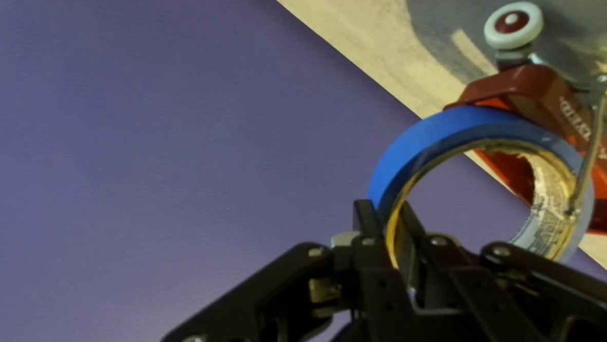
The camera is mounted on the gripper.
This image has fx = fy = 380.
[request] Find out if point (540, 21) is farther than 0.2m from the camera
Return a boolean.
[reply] false
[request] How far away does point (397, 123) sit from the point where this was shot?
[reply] about 0.360m
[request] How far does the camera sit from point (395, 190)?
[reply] about 0.144m
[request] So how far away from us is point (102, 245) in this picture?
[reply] about 0.354m
